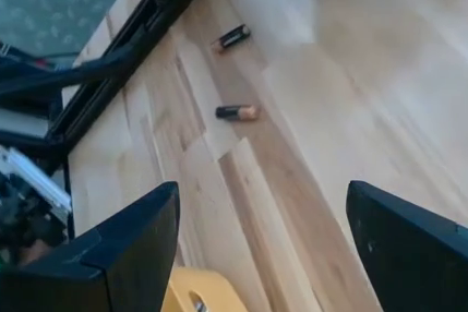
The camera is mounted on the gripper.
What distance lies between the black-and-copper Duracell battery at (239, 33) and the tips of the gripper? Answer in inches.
11.7 inches.
